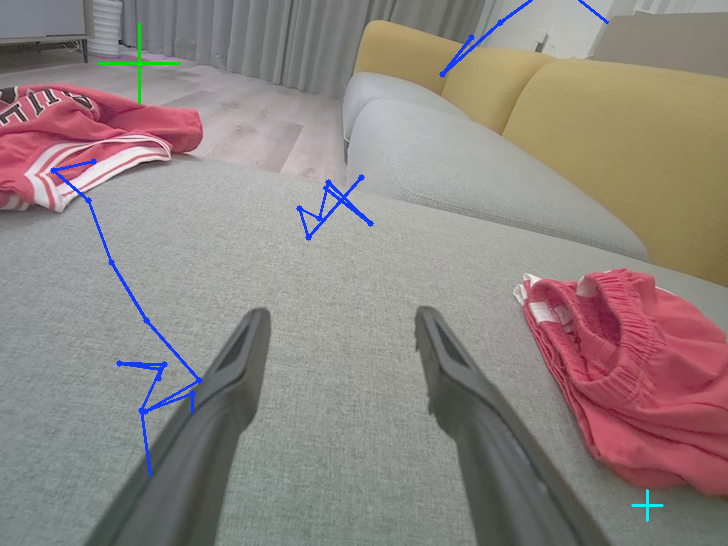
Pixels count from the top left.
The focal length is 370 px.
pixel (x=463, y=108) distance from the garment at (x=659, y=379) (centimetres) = 218
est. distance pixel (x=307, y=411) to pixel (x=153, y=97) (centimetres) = 238
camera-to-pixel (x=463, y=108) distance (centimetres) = 212
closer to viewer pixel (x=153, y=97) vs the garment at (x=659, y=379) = garment at (x=659, y=379)
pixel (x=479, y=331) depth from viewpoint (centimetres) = 26
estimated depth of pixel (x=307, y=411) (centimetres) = 18
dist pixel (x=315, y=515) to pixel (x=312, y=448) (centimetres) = 3
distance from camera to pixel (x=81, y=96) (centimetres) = 36
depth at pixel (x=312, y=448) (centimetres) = 16
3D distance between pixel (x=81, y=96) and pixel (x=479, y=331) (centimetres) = 44
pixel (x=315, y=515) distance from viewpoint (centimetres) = 14
